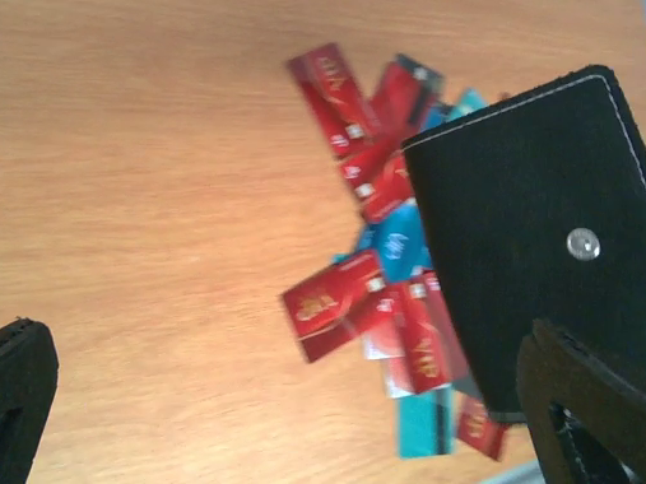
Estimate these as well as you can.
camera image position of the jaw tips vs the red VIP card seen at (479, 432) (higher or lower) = higher
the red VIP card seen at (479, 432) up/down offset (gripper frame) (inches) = 11 down
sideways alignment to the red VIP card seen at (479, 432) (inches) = 6 right
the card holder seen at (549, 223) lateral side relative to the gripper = right
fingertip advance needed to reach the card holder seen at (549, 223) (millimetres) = 73
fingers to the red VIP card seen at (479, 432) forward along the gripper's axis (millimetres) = 200
